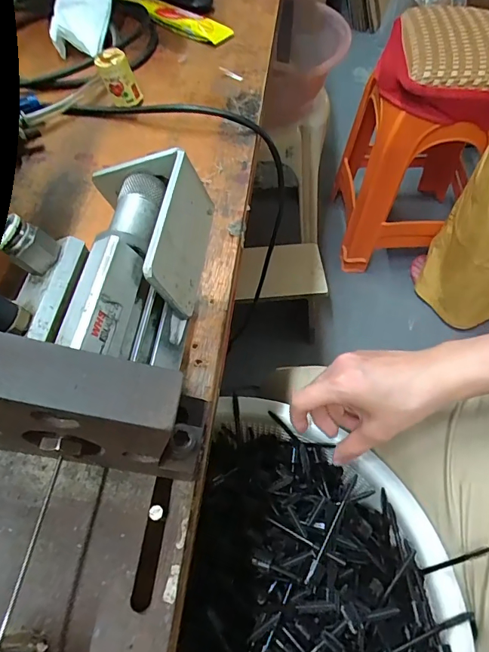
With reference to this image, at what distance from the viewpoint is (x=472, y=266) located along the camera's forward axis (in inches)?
37.42

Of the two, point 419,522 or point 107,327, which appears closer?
point 107,327

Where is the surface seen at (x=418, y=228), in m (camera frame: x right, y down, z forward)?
(0.442, -0.249, 1.082)

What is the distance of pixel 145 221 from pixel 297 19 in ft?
3.238

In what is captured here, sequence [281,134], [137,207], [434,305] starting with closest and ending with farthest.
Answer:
[137,207]
[281,134]
[434,305]

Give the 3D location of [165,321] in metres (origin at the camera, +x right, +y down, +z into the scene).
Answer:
(-0.033, -0.002, 0.177)

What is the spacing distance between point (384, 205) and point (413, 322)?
12.03 inches

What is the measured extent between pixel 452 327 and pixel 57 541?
1.101 m

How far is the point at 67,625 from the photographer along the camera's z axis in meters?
0.153

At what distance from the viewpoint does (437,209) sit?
1.340 metres

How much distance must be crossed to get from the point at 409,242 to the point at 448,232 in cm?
11.9

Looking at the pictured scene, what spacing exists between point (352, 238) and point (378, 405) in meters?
0.896

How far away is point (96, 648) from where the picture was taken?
15.2cm

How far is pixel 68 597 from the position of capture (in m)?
0.157

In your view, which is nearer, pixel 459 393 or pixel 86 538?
pixel 86 538

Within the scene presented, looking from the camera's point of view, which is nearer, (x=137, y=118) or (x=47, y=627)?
(x=47, y=627)

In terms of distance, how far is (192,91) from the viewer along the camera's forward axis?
0.386m

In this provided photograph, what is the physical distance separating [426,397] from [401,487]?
104mm

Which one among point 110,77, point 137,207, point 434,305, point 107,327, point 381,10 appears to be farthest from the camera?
point 381,10

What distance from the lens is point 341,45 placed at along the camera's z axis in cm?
86.9

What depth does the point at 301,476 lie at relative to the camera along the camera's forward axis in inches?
15.55

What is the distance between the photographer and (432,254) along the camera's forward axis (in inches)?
42.37

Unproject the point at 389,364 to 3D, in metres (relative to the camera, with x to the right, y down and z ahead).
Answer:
(0.113, 0.030, 0.331)
